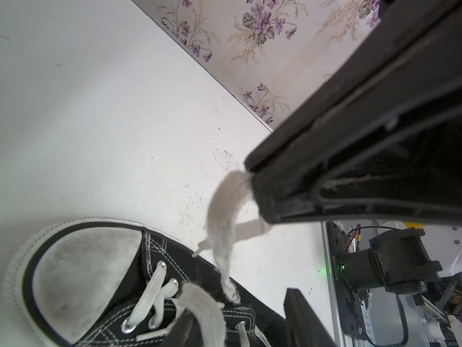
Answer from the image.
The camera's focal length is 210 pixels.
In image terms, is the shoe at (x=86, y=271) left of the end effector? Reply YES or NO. YES.
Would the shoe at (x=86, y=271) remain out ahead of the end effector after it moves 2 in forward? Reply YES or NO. NO.
